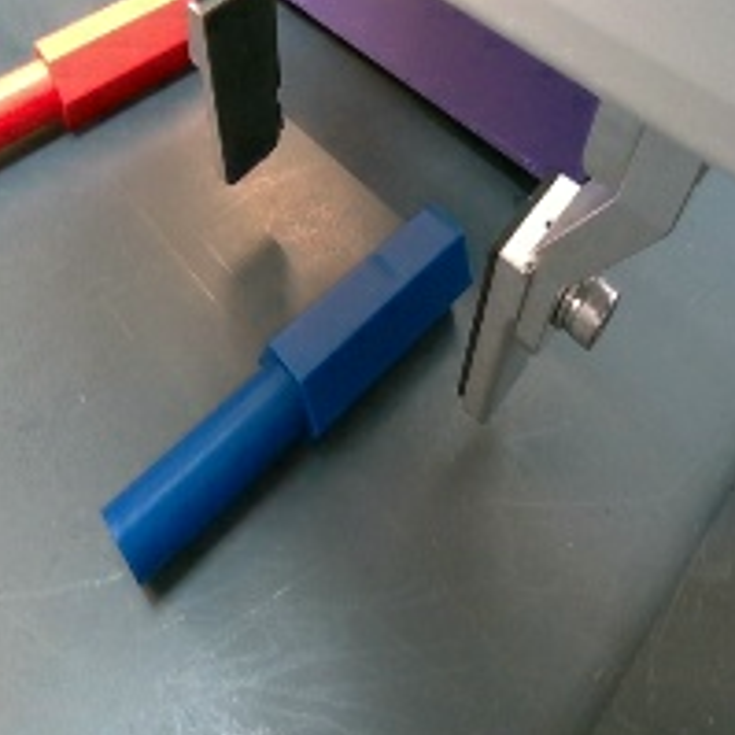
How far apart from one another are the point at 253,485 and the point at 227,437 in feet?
0.055

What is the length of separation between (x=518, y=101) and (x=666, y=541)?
0.102 metres

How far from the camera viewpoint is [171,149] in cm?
19.2

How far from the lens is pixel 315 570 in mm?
128

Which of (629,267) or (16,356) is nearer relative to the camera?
(16,356)

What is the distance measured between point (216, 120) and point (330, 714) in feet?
0.385

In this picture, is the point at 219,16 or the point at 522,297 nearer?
the point at 522,297

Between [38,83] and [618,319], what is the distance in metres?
0.189

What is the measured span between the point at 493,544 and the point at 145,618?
7.8 cm

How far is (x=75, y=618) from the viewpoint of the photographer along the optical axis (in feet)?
0.390

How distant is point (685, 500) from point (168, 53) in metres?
0.193

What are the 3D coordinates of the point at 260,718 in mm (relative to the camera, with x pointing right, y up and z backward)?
(-21, -52, -113)

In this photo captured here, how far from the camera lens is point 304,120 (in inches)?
7.99

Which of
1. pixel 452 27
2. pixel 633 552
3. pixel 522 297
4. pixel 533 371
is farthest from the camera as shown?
pixel 452 27

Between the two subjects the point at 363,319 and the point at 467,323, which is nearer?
the point at 363,319

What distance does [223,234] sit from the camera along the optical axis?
0.573ft

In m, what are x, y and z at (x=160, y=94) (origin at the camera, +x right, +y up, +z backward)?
(-0.076, 0.075, -0.207)

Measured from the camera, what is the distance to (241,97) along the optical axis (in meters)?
0.159

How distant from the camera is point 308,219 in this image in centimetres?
17.9

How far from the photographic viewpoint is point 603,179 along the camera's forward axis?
0.098 m

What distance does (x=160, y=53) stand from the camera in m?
0.201

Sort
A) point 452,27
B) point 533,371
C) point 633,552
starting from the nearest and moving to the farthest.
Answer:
point 633,552
point 533,371
point 452,27

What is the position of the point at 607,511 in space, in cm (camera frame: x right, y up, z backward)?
(5.6, -2.5, -13.9)
